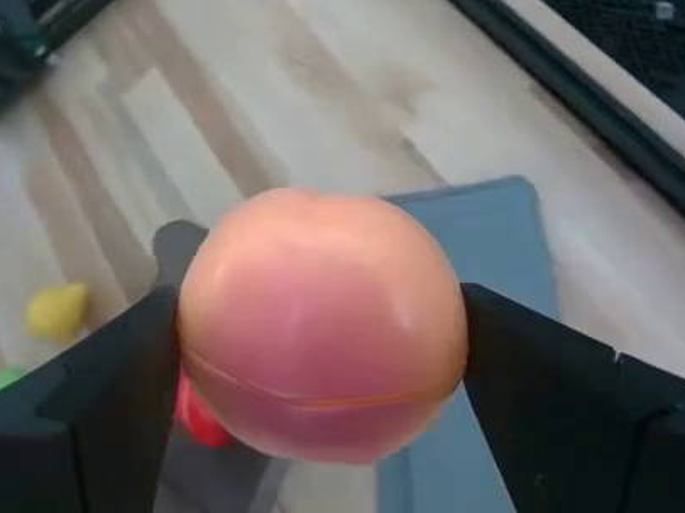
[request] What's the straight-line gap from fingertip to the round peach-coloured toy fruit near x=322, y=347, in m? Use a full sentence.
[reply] The round peach-coloured toy fruit near x=322, y=347 is located 0.027 m from the end effector's fingertips.
